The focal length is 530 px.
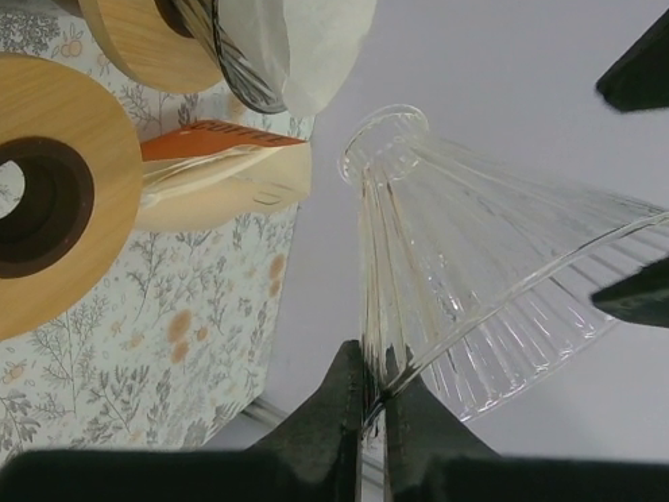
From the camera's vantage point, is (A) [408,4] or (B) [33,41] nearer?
(B) [33,41]

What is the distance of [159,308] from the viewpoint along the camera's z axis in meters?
0.609

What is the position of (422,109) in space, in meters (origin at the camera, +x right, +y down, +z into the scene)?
(0.112, -0.178, 0.657)

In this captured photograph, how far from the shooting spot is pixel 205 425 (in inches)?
1.33

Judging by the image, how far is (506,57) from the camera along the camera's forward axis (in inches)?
23.28

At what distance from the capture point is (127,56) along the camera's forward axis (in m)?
0.233

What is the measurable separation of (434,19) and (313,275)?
0.408 metres

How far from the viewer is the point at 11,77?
0.203 metres

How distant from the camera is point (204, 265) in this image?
0.655m

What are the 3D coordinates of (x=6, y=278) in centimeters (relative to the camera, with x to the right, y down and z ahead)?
(-13.1, 1.1, 21.8)

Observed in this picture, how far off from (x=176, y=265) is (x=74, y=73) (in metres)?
0.394

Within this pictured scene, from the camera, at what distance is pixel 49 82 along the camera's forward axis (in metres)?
0.216

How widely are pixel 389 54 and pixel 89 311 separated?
44.6cm

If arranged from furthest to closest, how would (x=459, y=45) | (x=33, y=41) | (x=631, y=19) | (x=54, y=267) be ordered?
(x=459, y=45)
(x=631, y=19)
(x=33, y=41)
(x=54, y=267)

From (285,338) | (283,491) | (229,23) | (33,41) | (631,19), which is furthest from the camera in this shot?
(285,338)

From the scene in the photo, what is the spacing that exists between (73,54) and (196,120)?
9.8cm

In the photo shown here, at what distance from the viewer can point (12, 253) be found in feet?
0.727

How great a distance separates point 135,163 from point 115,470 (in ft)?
0.859

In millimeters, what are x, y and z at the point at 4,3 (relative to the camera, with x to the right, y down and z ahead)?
(-203, -153, 332)

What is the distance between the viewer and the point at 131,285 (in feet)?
1.804

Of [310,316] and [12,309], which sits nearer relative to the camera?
[12,309]

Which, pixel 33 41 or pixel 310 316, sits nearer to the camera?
pixel 33 41

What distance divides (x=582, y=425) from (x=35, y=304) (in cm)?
24.8
